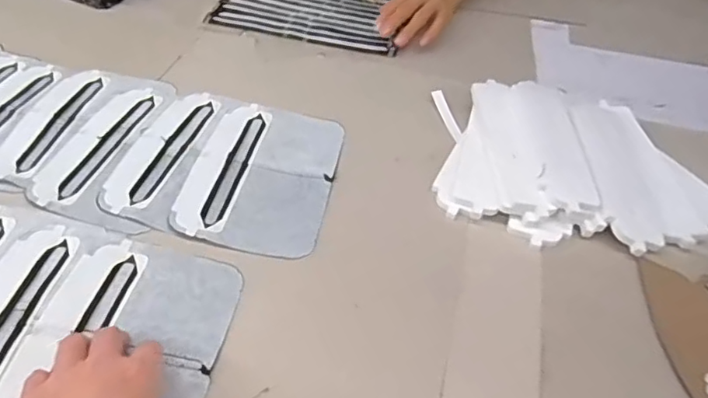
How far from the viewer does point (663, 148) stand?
1.980 feet

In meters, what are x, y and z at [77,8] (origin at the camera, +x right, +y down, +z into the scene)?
(-0.395, -0.271, 0.750)

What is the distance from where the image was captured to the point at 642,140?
1.983ft

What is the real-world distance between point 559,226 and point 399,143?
0.550 feet

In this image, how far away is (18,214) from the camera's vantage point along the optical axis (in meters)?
0.46

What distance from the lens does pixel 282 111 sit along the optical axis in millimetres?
604

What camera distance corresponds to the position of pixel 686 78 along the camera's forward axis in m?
0.70

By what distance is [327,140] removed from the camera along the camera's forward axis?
582 mm

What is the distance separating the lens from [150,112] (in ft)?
1.91

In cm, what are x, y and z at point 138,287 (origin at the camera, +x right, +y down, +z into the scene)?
(-16.6, 6.7, 42.6)

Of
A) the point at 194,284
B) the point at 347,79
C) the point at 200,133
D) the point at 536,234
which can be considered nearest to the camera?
the point at 194,284

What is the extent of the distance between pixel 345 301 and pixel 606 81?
0.45 m

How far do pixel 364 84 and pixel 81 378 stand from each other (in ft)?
1.53

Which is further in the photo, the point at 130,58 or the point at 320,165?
the point at 130,58

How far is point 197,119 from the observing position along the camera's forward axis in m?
0.58

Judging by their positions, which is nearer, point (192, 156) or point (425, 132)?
point (192, 156)

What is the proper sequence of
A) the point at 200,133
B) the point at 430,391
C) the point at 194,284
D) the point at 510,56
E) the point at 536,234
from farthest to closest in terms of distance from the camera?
the point at 510,56
the point at 200,133
the point at 536,234
the point at 194,284
the point at 430,391

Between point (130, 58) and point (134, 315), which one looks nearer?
point (134, 315)

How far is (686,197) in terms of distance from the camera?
1.819 ft

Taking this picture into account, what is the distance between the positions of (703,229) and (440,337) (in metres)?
0.27

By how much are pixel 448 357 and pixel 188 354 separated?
18.0 cm

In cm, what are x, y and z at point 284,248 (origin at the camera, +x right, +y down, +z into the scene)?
(-5.9, 4.0, 47.2)

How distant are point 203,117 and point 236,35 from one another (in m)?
0.18
